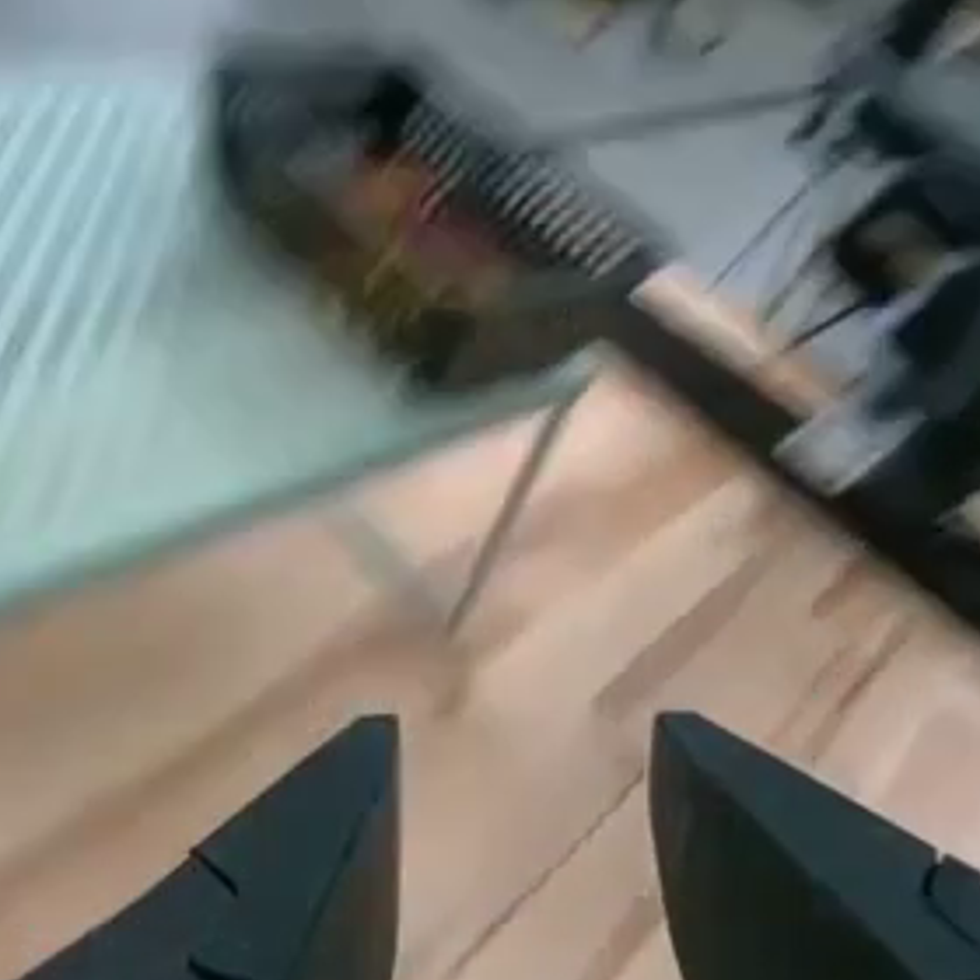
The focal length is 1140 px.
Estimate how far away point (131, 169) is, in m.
0.420
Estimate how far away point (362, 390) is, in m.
0.374
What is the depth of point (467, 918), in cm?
43.0
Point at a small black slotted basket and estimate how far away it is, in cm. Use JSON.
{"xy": [323, 110], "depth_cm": 43.5}
